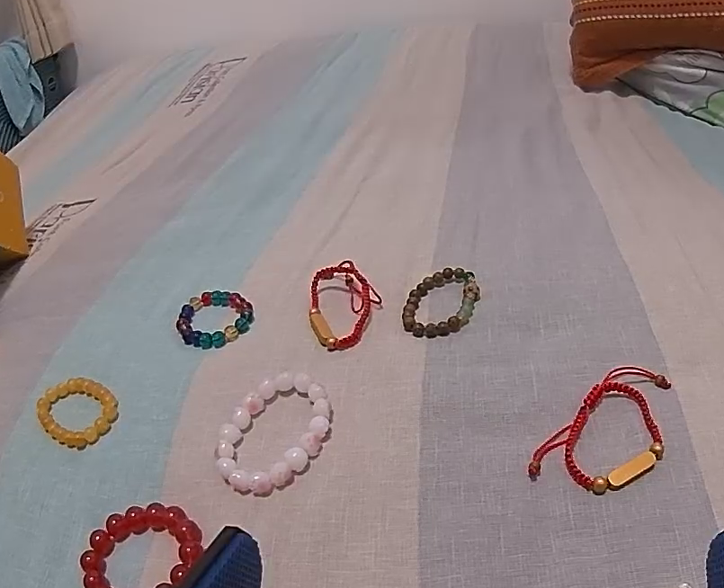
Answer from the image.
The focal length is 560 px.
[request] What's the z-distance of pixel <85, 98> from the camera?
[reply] roughly 1.145 m
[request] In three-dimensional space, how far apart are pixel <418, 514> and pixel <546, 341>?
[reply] roughly 0.144 m
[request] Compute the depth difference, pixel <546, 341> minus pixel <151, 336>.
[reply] roughly -0.067 m
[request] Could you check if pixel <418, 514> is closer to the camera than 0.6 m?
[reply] yes
